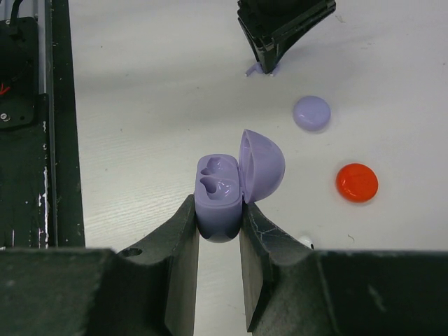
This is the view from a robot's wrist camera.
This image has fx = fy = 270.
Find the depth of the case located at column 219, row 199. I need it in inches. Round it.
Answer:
Its depth is about 5 inches.
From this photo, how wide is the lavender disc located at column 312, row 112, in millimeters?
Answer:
The lavender disc located at column 312, row 112: about 50 millimeters.
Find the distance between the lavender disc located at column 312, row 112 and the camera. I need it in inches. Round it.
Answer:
Somewhere near 14 inches.
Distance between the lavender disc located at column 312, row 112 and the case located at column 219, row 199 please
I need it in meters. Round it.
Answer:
approx 0.28 meters
